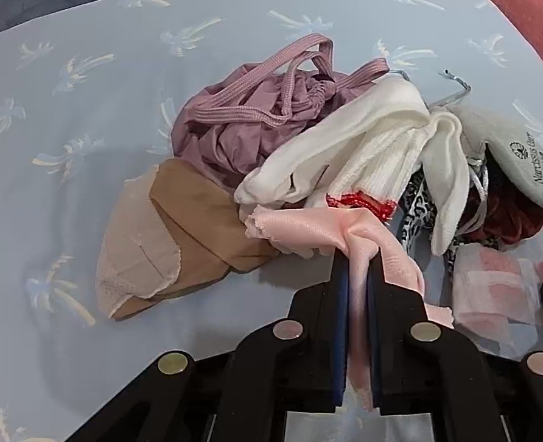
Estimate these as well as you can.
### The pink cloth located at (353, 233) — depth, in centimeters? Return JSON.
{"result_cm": 11.7}

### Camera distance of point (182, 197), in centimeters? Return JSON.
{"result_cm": 16.7}

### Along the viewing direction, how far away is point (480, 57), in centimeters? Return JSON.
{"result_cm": 24.9}

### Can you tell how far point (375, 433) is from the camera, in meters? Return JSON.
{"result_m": 0.148}

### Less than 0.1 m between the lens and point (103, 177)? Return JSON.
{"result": false}

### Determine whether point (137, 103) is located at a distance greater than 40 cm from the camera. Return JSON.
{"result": false}

